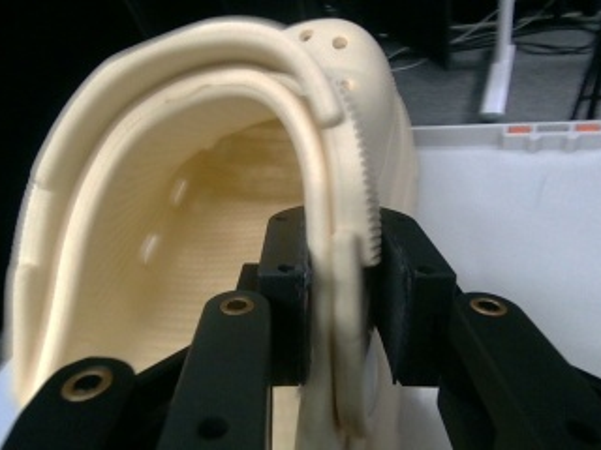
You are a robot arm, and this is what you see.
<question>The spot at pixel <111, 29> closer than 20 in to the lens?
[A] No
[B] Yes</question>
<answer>A</answer>
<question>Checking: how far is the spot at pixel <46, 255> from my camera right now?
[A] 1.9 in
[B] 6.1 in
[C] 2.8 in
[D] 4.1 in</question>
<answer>D</answer>
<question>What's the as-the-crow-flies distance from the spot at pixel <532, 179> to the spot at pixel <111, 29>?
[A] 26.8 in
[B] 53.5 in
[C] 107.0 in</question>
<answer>B</answer>
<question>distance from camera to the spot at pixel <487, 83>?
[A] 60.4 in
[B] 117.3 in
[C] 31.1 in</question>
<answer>A</answer>
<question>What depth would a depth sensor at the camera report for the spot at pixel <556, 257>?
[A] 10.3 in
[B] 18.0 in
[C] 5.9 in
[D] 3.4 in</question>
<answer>C</answer>
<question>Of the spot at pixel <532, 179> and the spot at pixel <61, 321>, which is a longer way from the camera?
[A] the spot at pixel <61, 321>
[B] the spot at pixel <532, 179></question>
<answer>B</answer>
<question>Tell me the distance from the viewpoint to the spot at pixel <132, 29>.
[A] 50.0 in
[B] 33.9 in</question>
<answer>A</answer>
